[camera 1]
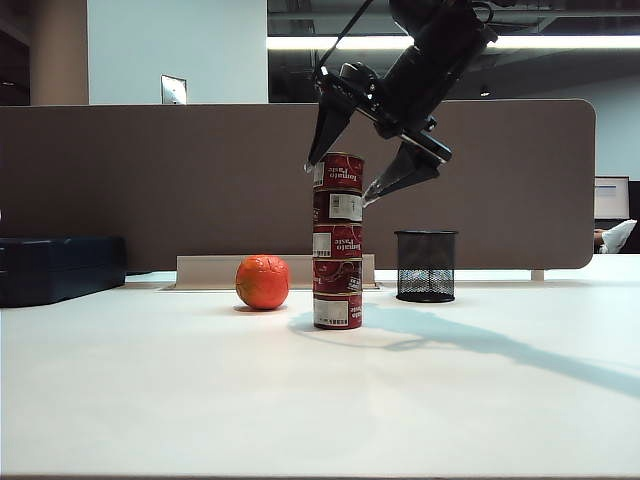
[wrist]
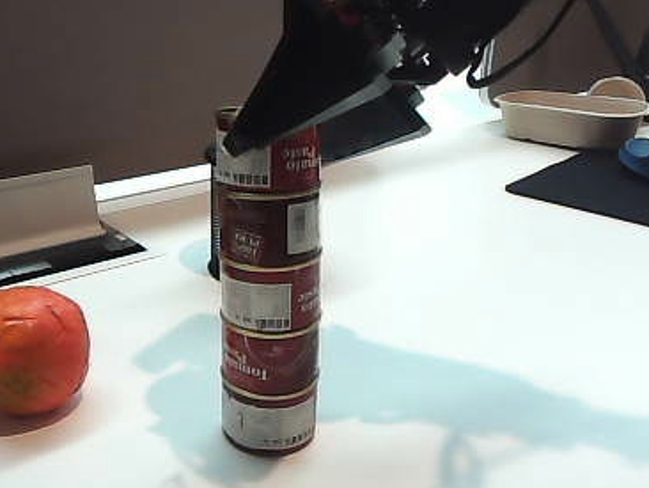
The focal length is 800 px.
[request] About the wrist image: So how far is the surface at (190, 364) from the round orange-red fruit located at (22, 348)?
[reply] 0.121m
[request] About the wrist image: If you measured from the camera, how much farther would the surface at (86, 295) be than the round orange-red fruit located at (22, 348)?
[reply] 0.179m
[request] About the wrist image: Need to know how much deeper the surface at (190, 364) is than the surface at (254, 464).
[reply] 0.087m
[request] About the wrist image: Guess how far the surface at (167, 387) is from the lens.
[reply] 0.485m
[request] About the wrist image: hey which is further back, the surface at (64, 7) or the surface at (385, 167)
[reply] the surface at (385, 167)
